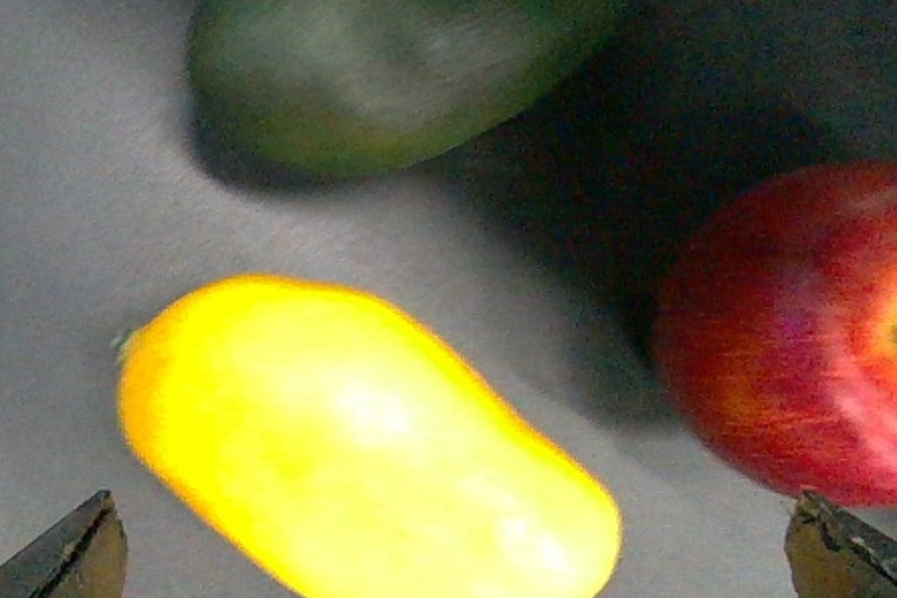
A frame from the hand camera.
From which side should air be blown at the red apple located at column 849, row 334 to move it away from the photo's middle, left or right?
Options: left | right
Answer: left
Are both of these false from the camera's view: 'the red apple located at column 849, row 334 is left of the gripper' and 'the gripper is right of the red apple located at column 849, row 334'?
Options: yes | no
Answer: yes
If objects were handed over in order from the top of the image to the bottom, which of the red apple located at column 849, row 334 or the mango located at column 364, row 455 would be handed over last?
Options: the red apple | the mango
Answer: the mango
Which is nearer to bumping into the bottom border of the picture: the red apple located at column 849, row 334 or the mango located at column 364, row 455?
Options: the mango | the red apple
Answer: the mango
